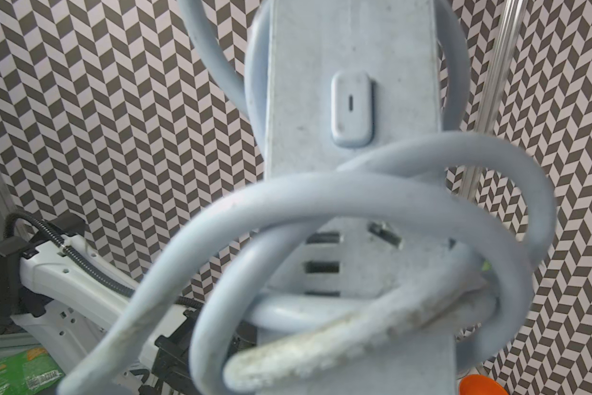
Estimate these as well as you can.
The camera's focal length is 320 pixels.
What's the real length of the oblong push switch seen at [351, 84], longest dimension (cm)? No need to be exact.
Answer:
2 cm end to end.
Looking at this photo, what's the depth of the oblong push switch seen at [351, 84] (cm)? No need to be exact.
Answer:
About 8 cm.
